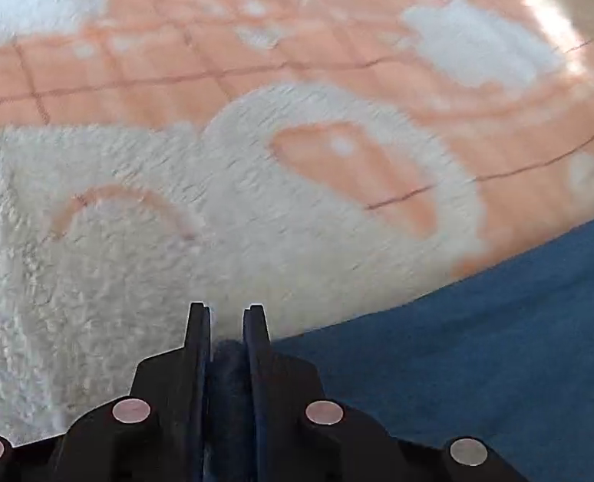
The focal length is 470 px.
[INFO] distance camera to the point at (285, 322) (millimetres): 139
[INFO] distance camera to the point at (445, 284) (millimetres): 161
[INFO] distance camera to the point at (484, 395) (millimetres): 127
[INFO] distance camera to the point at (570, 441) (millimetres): 121
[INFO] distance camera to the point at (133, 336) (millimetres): 123
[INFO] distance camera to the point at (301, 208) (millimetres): 163
